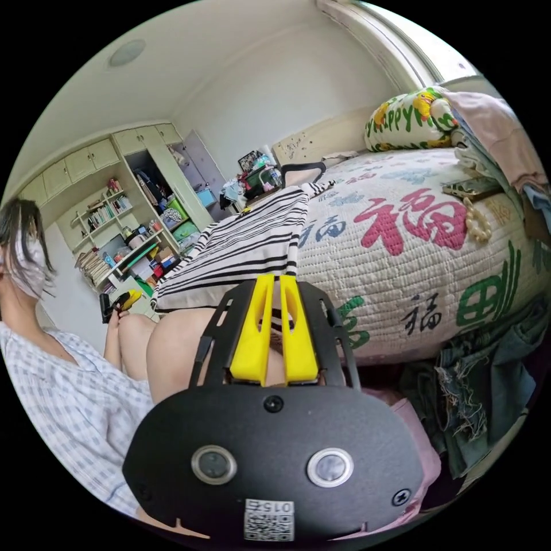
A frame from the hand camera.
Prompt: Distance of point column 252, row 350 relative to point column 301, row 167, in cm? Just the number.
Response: 198.9

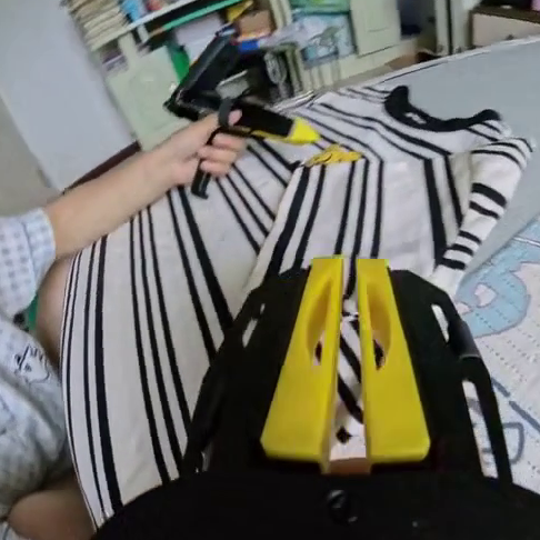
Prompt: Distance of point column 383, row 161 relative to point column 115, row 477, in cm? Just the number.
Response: 43.5

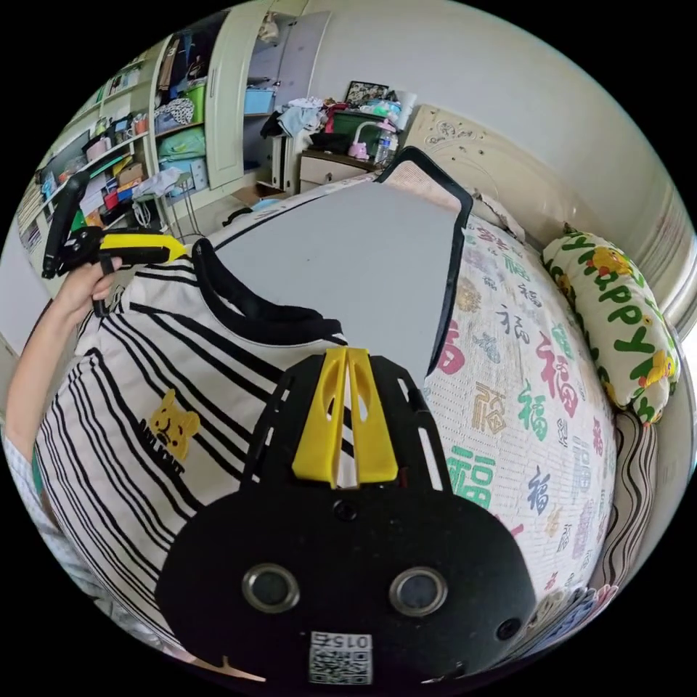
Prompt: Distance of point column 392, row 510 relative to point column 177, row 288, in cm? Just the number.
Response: 41.5

